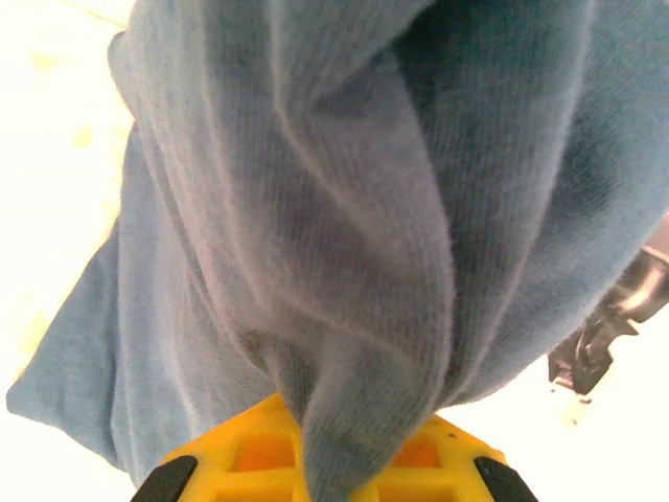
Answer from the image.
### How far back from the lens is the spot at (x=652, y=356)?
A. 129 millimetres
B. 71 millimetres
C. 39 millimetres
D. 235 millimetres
D.

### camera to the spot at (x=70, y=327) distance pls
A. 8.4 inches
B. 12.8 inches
A.

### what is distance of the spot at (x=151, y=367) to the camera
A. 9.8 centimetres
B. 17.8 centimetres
B.

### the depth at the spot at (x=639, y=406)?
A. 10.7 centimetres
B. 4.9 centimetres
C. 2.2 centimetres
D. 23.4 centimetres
D.

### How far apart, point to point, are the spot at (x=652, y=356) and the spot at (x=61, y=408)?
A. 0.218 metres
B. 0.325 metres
B.

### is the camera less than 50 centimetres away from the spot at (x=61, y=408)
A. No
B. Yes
B.

